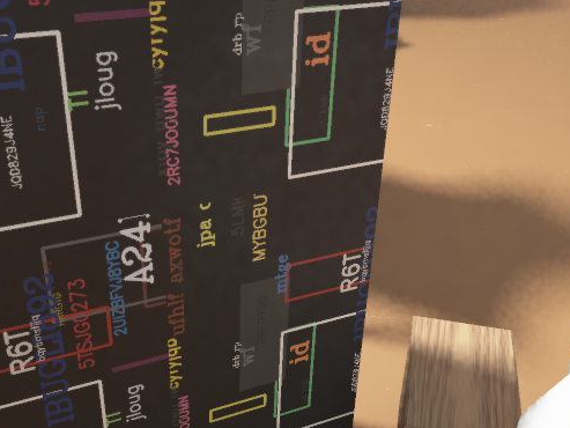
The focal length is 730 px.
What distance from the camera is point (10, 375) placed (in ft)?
0.86

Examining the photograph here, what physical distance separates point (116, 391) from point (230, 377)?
0.05 meters

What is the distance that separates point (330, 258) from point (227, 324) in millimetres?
50

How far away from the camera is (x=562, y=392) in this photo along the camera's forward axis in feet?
0.86

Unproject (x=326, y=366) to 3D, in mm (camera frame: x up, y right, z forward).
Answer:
(-70, 19, 334)

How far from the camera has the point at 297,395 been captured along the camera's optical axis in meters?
0.34

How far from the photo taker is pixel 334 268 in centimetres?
30.8

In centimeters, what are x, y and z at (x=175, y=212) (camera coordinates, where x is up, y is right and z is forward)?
(0.1, -3.9, 26.1)

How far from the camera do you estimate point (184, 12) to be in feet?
0.75

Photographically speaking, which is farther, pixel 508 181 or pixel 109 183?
pixel 508 181

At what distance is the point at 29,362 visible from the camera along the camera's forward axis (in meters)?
0.26

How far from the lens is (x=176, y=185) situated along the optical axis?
0.840ft

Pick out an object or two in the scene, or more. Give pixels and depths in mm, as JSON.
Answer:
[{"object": "block", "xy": [456, 412], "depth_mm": 339}]

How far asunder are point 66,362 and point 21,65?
0.375ft

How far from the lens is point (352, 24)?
256mm

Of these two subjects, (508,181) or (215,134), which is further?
(508,181)

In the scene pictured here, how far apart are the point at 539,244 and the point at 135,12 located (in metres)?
0.47
